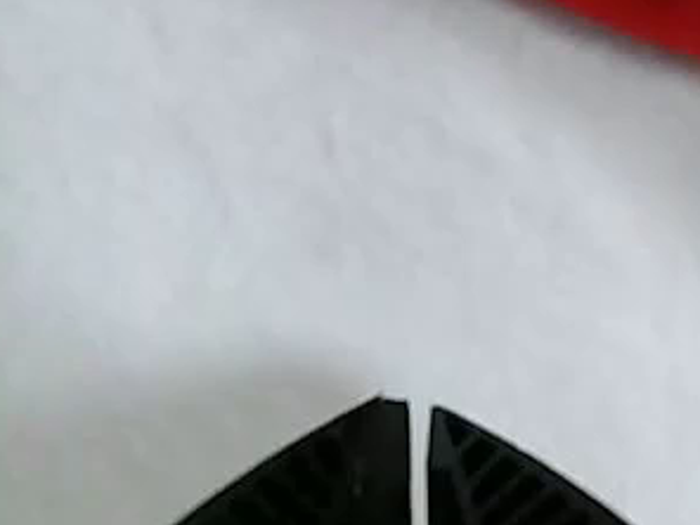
<question>Is the camera more than 300 mm away from the point at (424, 225)?</question>
<answer>no</answer>
<question>what depth is the point at (299, 339) at
Use a full sentence.</question>
<answer>As far as I can tell, the point at (299, 339) is 148 mm from the camera.</answer>
<question>How far is the point at (105, 202) from where the picture was taken? Use a full sentence.</question>
<answer>Seen from the camera, the point at (105, 202) lies at a depth of 157 mm.</answer>
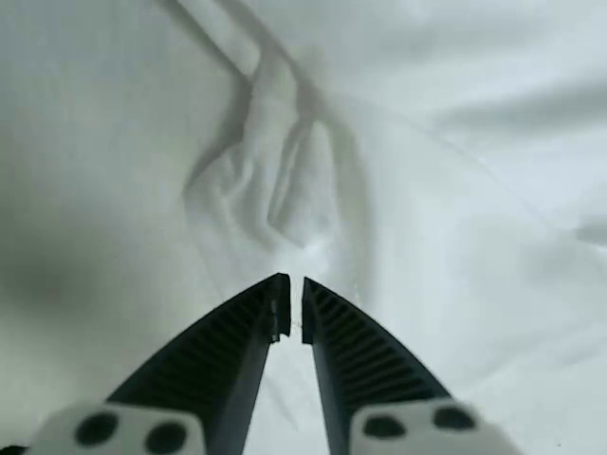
<question>Is the camera more than 40 mm away from the point at (389, 424)?</question>
<answer>yes</answer>
<question>what depth is the point at (142, 109) at
Use a full sentence.</question>
<answer>As far as I can tell, the point at (142, 109) is 131 mm from the camera.</answer>
<question>How far is the point at (489, 373) from where the picture was taken? Use a full sentence.</question>
<answer>Seen from the camera, the point at (489, 373) lies at a depth of 166 mm.</answer>
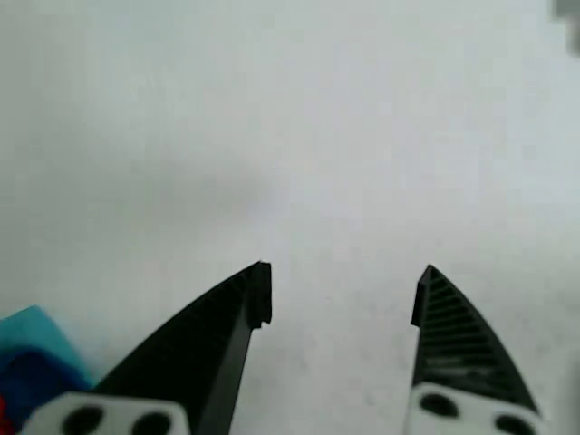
<question>Is the camera more than 100 mm away from the point at (478, 304)?</question>
<answer>yes</answer>
<question>what depth is the point at (8, 267) at
Use a full sentence.</question>
<answer>As far as I can tell, the point at (8, 267) is 215 mm from the camera.</answer>
<question>How far is the point at (546, 199) from where the picture was taken? Use a full sentence.</question>
<answer>Seen from the camera, the point at (546, 199) lies at a depth of 192 mm.</answer>
